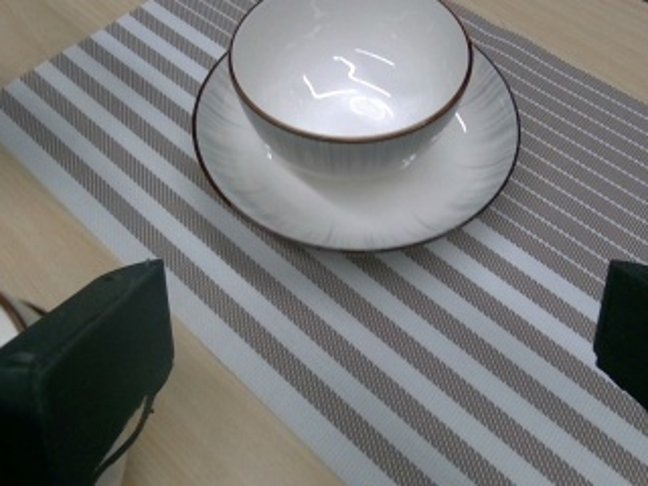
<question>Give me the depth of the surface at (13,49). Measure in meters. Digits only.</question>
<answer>0.324</answer>
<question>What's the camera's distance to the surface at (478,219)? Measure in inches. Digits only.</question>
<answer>9.8</answer>
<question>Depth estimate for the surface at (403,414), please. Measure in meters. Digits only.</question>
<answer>0.204</answer>
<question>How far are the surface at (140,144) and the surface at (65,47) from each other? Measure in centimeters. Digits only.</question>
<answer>11.5</answer>
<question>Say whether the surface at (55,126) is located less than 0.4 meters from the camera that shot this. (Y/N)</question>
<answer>Y</answer>
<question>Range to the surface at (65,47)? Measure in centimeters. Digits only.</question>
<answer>32.4</answer>
